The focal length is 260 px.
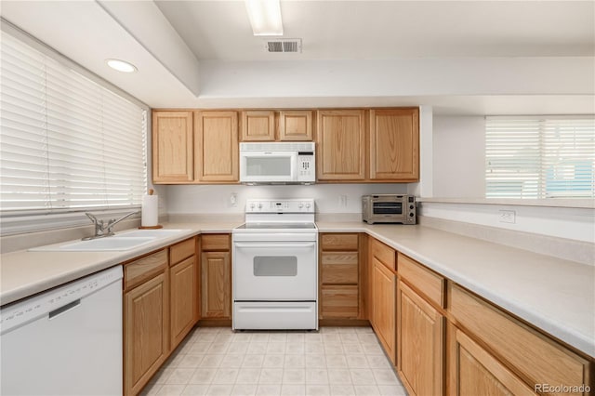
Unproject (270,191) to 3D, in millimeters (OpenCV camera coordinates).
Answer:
(-311, -68, 3000)

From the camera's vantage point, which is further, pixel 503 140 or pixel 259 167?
pixel 503 140

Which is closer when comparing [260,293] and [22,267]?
[22,267]

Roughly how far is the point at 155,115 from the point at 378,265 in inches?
101

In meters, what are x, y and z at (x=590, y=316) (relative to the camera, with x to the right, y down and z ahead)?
(0.66, 0.27, 0.60)

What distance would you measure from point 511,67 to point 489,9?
2.93 ft

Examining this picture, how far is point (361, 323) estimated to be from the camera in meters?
2.45

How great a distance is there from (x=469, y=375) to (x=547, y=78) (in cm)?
278

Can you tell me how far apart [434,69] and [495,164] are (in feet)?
5.06

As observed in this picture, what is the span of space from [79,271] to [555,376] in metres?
1.52

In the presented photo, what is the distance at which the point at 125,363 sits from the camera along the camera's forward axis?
135cm

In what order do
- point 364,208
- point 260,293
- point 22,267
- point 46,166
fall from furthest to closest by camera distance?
point 364,208, point 260,293, point 46,166, point 22,267

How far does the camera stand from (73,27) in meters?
1.38

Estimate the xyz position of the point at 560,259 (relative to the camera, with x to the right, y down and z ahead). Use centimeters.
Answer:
(112, 26, 112)

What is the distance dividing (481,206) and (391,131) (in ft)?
4.08

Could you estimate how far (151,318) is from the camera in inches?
62.6

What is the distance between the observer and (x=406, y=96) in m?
2.43

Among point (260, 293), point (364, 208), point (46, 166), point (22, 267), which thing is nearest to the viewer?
point (22, 267)

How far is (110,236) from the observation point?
72.9 inches

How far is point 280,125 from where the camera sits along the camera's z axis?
8.84ft

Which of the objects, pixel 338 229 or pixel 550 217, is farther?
pixel 338 229

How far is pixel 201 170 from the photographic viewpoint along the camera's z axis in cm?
272

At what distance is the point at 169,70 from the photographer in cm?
191
